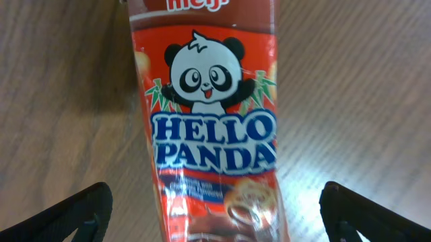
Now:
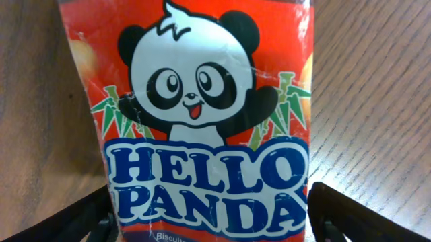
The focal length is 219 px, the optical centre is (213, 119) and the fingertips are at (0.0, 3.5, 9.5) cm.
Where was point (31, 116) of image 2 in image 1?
[86, 105]
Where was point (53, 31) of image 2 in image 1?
[106, 45]
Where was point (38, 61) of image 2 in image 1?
[93, 65]
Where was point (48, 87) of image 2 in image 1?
[99, 83]
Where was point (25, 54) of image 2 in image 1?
[86, 61]
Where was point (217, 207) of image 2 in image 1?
[220, 154]
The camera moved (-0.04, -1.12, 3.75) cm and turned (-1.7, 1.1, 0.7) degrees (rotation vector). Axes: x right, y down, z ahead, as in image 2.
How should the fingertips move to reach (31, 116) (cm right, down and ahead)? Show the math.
Same point in image 1: (86, 105)
Lens distortion: small
Corrected for the turn = (86, 105) rotated by (1.7, -1.1, -0.7) degrees = (80, 100)
Parallax in x = 80 - 31 = 49 px
Pixels from centre = 80 - 213 = -133 px
Depth = (focal length * move right - pixels from centre * move ahead) / parallax = (219 * (-0.04) - (-133) * 3.75) / 49 = (-8.76 - (-498.75)) / 49 = 489.99 / 49 = 10.0 cm
Right of the camera = (x - centre x) * depth / focal length = (31 - 213) * 10.0 / 219 = -8.3 cm
Down from the camera = (y - centre y) * depth / focal length = (116 - 119) * 10.0 / 219 = -0.1 cm
Offset = (right, down, depth) - fingertips = (-8.3, -0.1, 10.0) - (0.0, 3.5, 9.5) = (-8.3, -3.6, 0.5) cm
Would closing now pinch that exact spot? no
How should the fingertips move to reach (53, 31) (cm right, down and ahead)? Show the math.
Same point in image 1: (106, 45)
Lens distortion: small
Corrected for the turn = (106, 45) rotated by (1.7, -1.1, -0.7) degrees = (99, 38)
Parallax in x = 99 - 53 = 46 px
Pixels from centre = 99 - 213 = -114 px
Depth = (focal length * move right - pixels from centre * move ahead) / parallax = (219 * (-0.04) - (-114) * 3.75) / 46 = (-8.76 - (-427.5)) / 46 = 418.74 / 46 = 9.1 cm
Right of the camera = (x - centre x) * depth / focal length = (53 - 213) * 9.1 / 219 = -6.6 cm
Down from the camera = (y - centre y) * depth / focal length = (31 - 119) * 9.1 / 219 = -3.7 cm
Offset = (right, down, depth) - fingertips = (-6.6, -3.7, 9.1) - (0.0, 3.5, 9.5) = (-6.6, -7.2, -0.4) cm
Would closing now pinch that exact spot? no
